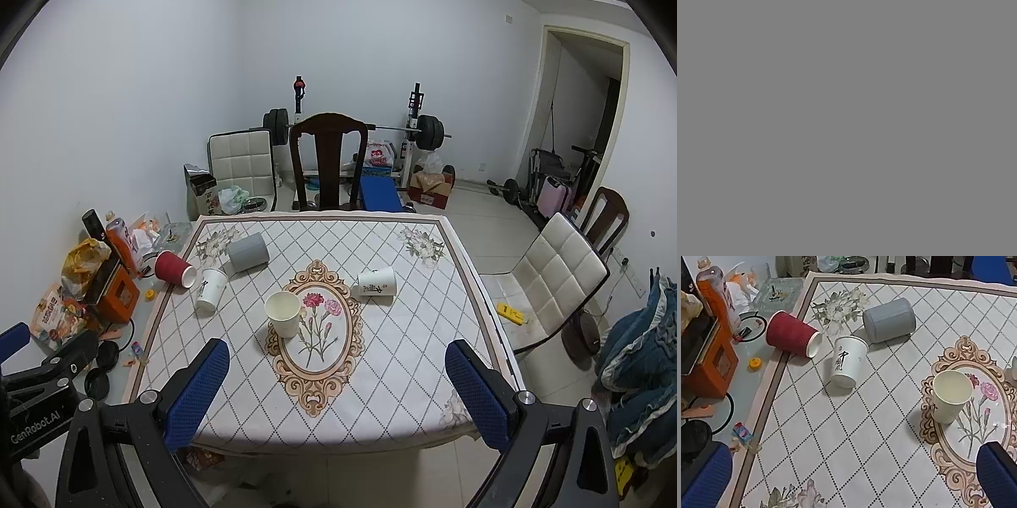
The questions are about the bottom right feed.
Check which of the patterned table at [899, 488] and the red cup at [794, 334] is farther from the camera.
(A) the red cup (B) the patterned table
A
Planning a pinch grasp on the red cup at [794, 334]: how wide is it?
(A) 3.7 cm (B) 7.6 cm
B
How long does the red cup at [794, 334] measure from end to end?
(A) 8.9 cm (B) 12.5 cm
B
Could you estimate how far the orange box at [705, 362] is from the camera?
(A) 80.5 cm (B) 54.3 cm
B
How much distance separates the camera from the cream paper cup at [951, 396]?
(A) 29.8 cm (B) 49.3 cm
B
